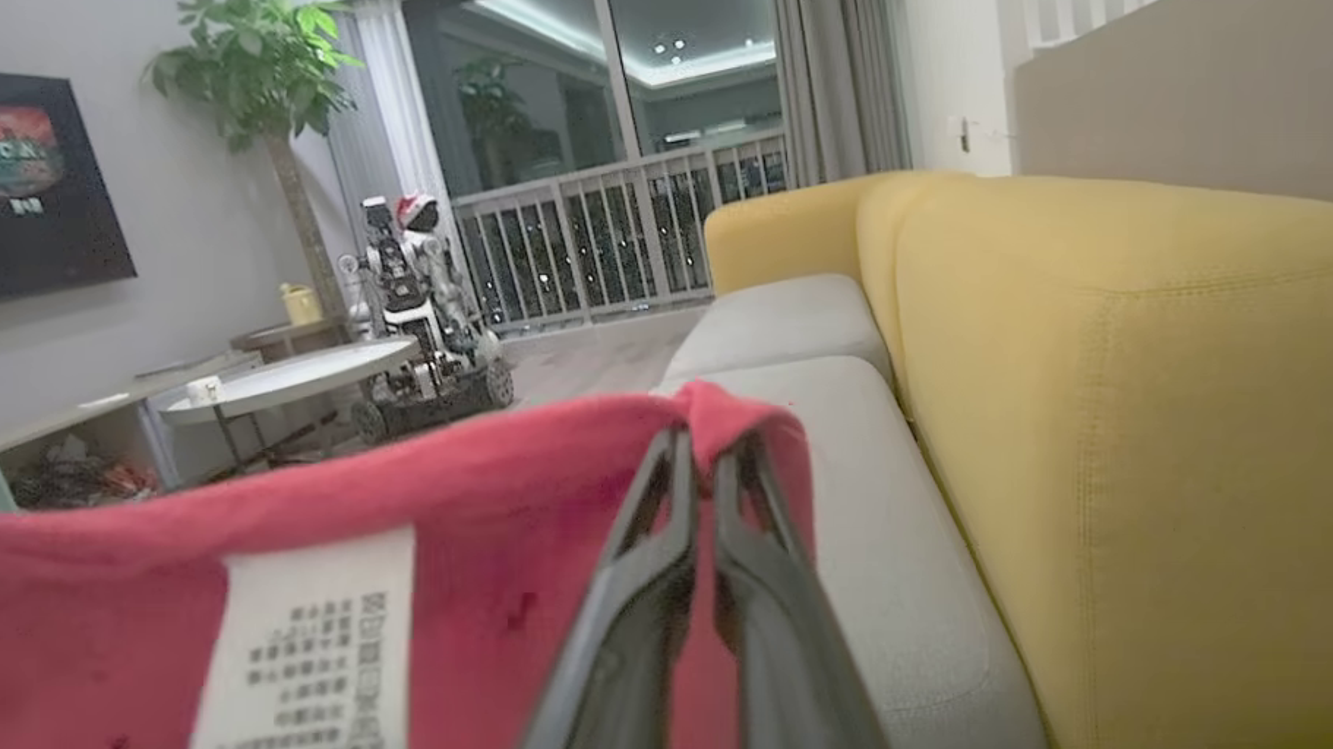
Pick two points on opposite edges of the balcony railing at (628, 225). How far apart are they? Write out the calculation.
Physical span ≈ 80.6 cm
Opposite edges: (614, 163), (646, 306)
Span in the image = √((646 − 614)² + (306 − 163)²) = 147 px
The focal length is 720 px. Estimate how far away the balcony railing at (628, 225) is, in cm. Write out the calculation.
Depth = focal length × physical span / span in the image = 720 × 80.6 / 147 = 394.8 cm
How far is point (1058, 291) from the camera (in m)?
0.552
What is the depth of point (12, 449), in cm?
219.9
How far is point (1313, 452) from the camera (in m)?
0.437
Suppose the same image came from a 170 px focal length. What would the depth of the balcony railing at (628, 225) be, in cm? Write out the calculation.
Depth = focal length × physical span / span in the image = 170 × 80.6 / 147 = 93.2 cm
